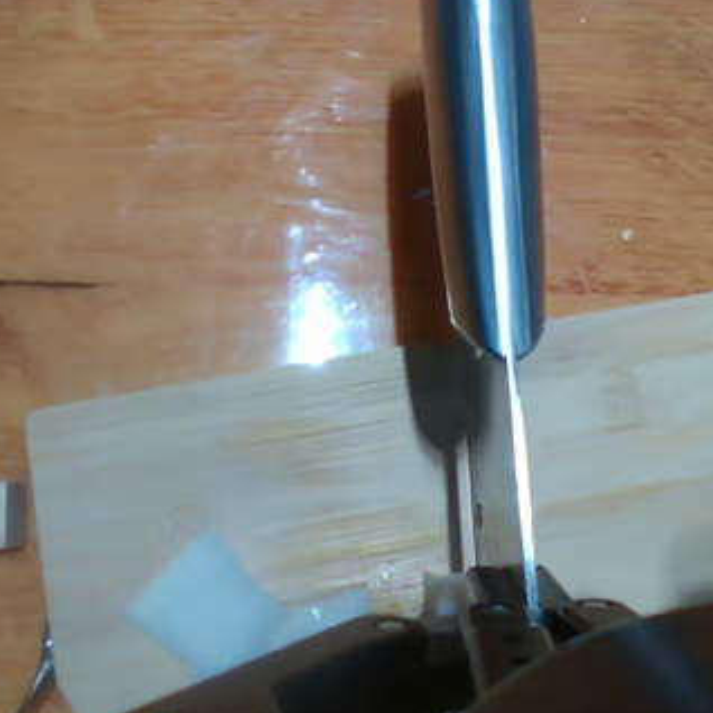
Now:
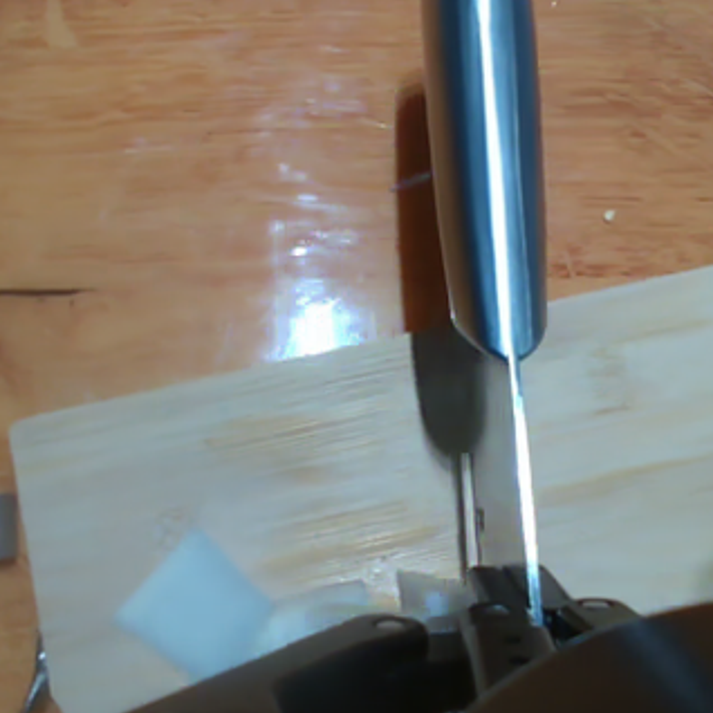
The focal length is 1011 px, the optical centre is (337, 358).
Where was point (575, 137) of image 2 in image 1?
[595, 155]
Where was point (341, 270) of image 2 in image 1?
[358, 276]
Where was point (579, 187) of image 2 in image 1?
[597, 205]
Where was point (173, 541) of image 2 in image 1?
[182, 539]
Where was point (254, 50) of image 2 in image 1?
[281, 52]
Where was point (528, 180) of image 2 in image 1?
moved
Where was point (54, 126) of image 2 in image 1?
[79, 119]
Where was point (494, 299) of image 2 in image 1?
moved
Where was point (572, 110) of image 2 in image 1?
[595, 128]
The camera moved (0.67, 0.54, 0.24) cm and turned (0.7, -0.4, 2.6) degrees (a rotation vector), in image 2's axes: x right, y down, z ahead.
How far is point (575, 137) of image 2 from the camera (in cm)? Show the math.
In image 1: (595, 155)
Lens distortion: small
Without the rotation = (595, 155) rotated by (-0.7, 0.4, -2.6) degrees = (593, 156)
Parallax in y = 156 - 137 = 19 px
Pixels from centre = 156 - 358 = -202 px
Depth = (focal length · move down - pixels from centre · move ahead) / parallax = (1011 · 0.54 - (-202) · 0.24) / 19 = (545.94 - (-48.48)) / 19 = 594.42 / 19 = 31.3 cm
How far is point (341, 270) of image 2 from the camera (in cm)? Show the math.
In image 1: (358, 276)
Lens distortion: small
Without the rotation = (358, 276) rotated by (-0.7, 0.4, -2.6) degrees = (362, 287)
Parallax in x = 362 - 341 = 21 px
Pixels from centre = 362 - 337 = 25 px
Depth = (focal length · move right - pixels from centre · move ahead) / parallax = (1011 · 0.67 - 25 · 0.24) / 21 = (677.37 - 6) / 21 = 671.37 / 21 = 32.0 cm
